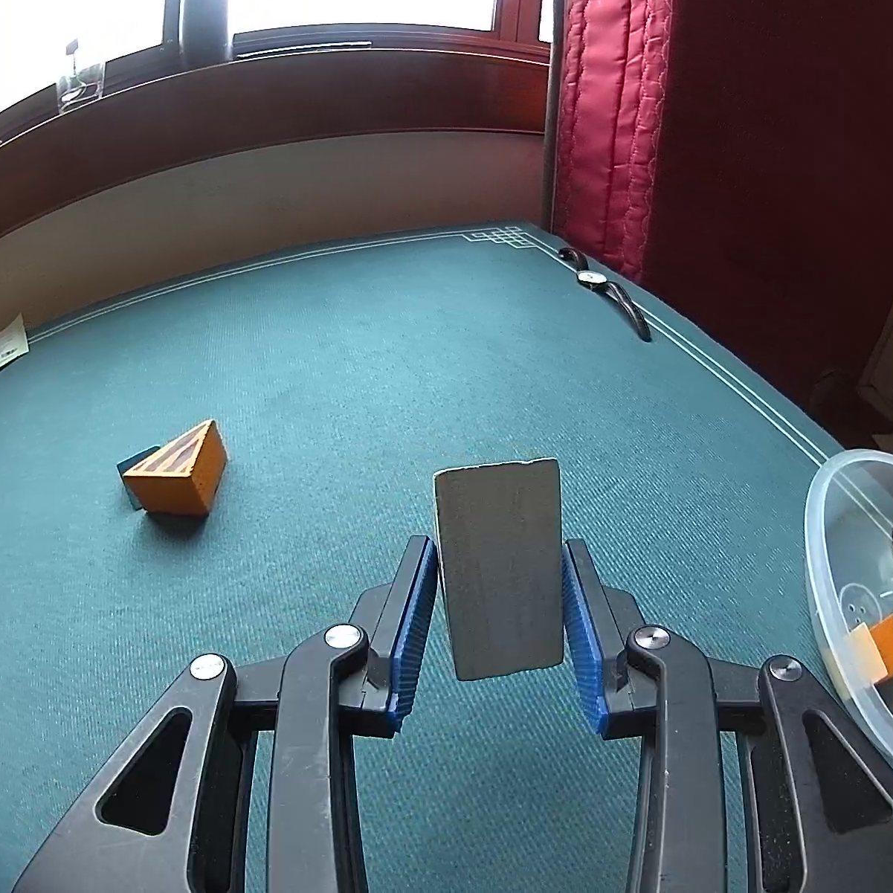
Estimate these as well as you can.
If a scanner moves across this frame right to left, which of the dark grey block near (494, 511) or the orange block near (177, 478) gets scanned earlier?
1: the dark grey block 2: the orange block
1: the dark grey block
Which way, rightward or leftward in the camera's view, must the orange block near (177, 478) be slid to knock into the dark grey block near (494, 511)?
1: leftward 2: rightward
2: rightward
